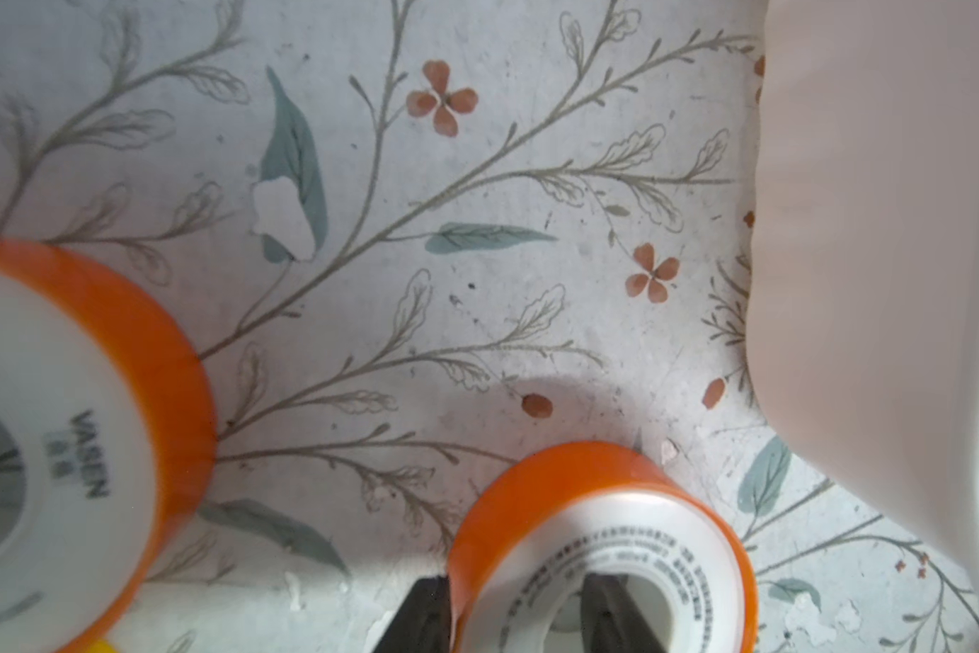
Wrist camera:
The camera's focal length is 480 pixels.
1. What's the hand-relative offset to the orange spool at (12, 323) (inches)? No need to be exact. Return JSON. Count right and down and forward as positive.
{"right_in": -3, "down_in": -2, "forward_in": 0}
